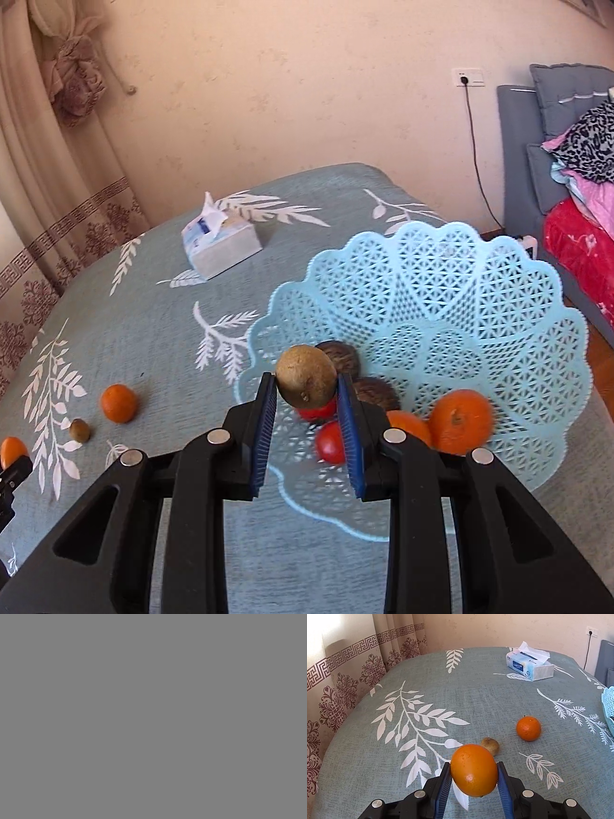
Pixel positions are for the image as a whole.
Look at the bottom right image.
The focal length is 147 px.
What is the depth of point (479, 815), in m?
0.148
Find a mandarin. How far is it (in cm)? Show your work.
Position in the image: (528, 728)
Edge pixels: (528, 715), (528, 741)
Apparent span = 741 - 715 = 26 px
Physical span ≈ 4.0 cm
Depth = focal length * physical span / apparent span = 147 * 4.0 / 26 = 22.6 cm
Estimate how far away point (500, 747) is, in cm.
21.8
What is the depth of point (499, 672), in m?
0.395
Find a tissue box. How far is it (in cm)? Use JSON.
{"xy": [531, 667], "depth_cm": 33.4}
